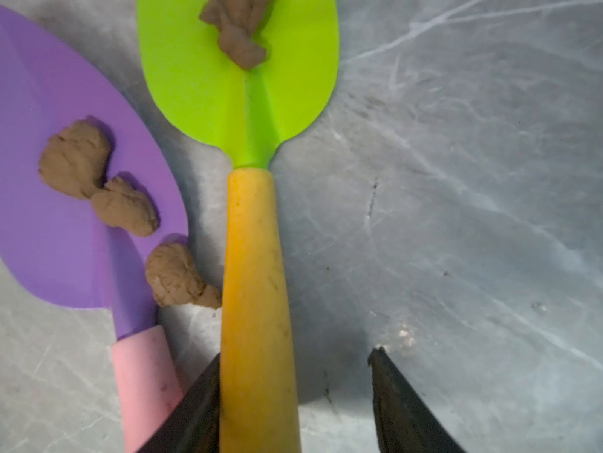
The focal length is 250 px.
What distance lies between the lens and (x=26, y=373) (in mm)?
108

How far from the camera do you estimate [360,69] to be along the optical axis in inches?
3.90

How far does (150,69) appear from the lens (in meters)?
0.093

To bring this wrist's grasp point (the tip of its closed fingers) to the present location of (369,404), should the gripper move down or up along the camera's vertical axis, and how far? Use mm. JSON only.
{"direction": "down", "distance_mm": 20}

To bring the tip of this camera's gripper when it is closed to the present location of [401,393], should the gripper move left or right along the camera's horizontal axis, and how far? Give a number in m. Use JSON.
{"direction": "right", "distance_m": 0.028}

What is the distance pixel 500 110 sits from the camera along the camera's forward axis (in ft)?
0.327

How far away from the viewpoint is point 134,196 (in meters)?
0.096

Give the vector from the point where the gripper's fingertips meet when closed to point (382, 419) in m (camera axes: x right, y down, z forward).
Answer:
(0.027, 0.012, -0.010)

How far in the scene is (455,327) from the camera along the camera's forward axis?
105 mm

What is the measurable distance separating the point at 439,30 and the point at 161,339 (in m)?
0.156

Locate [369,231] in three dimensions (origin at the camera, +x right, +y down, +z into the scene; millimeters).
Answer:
(27, 2, 103)

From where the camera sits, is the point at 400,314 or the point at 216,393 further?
the point at 400,314

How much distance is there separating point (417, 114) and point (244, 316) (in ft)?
0.311

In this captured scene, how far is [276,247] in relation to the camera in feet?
0.288

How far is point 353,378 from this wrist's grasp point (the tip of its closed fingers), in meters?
0.026

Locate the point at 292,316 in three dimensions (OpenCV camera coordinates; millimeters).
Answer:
(-4, 34, 106)

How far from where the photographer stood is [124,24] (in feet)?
0.326

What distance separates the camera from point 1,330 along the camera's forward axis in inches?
4.22

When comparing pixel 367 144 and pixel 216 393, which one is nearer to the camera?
pixel 216 393

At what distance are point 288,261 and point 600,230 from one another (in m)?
0.127

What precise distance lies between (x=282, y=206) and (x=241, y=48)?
0.056 meters

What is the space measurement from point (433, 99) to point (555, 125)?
0.050m

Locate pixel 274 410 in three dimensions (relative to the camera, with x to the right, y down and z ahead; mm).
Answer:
(-8, 49, 73)

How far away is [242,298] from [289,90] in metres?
0.072
